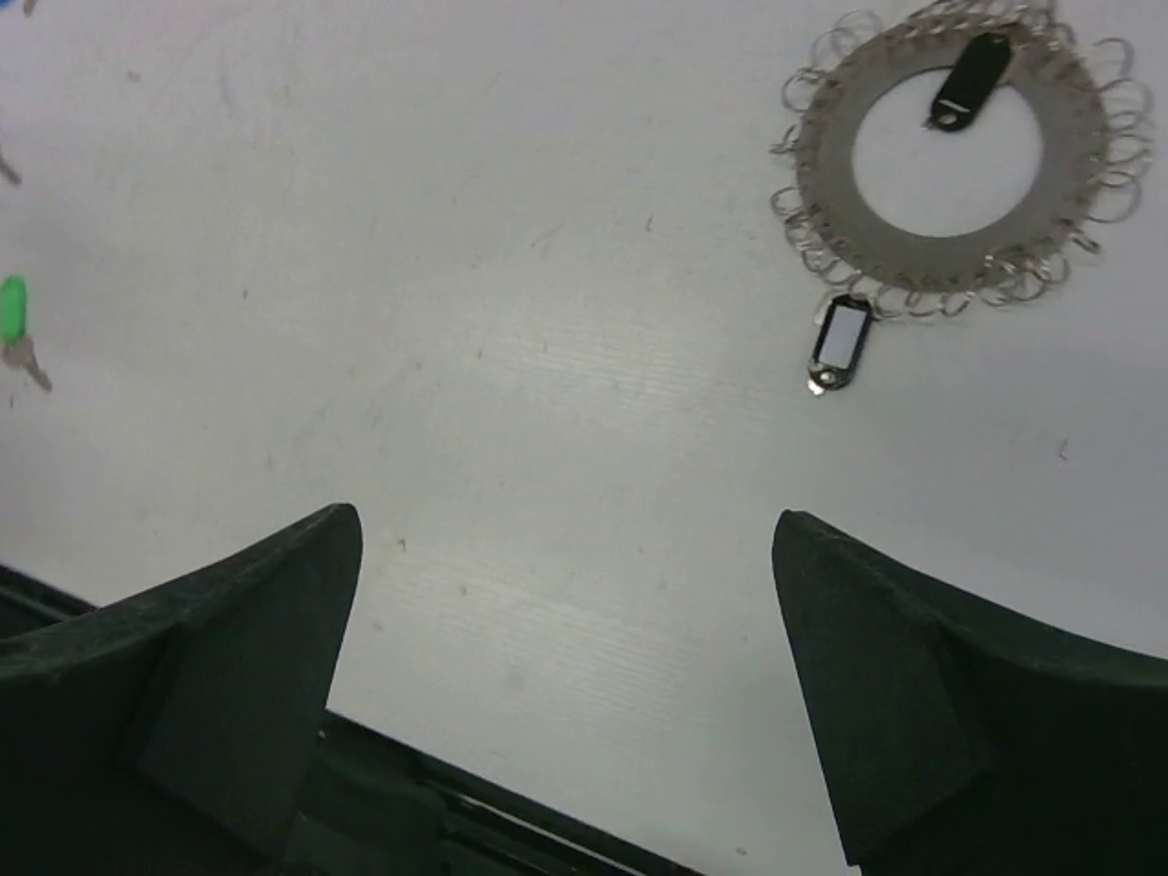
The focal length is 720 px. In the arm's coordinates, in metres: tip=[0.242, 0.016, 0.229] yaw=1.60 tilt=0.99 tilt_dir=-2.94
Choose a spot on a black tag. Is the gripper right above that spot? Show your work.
Black tag: at (988, 55)
Where the gripper would land: (687, 515)
Offset right in the image ≈ 0.149 m
Offset up in the image ≈ 0.221 m
Image right, in the arm's axes = (cos(yaw), sin(yaw)) = (cos(1.60), sin(1.60)) = (-0.029, 1.000)
Image up, in the arm's axes = (-sin(yaw), cos(yaw)) = (-1.000, -0.029)
Move = offset right × image right + offset up × image up = 0.149 × (-0.029, 1.000) + 0.221 × (-1.000, -0.029) = (-0.225, 0.143) m
Target = tip + move = (0.242, 0.016) + (-0.225, 0.143) = (0.017, 0.159) m
Length of the move = √((-0.225)² + 0.143²) = 0.267 m
Lined up (within 0.02 m)? 0.267 ≥ 0.02, so no
